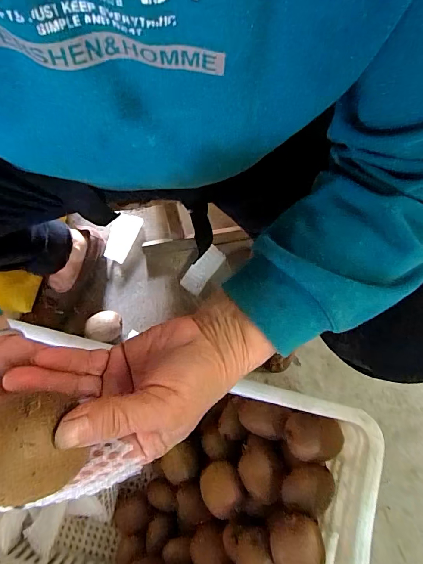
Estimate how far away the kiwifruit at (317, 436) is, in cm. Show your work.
Endpoints: (283, 436), (343, 436)
True size: about 7.2 cm
Size in pixels = 343 - 283 = 60 px
Focal length: about 340 px
Depth = focal length * true size / size in pixels = 340 * 7.2 / 60 = 40.8 cm
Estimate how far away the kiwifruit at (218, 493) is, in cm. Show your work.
Endpoints: (221, 461), (221, 519)
True size: about 7.6 cm
Size in pixels = 519 - 461 = 58 px
Depth = focal length * true size / size in pixels = 340 * 7.6 / 58 = 44.6 cm
